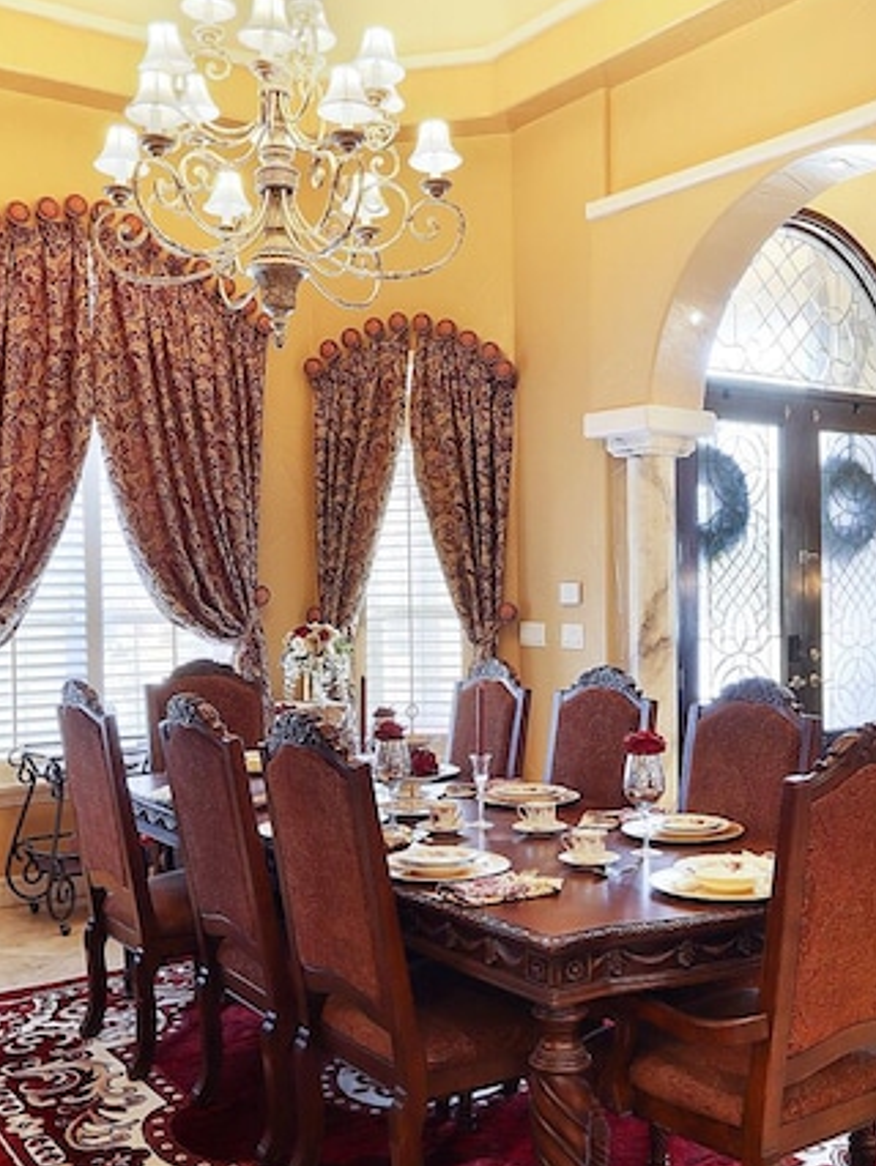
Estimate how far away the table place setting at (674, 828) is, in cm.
328.8
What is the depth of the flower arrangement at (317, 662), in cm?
498.0
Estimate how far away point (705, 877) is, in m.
2.691
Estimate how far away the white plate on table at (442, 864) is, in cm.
288.4
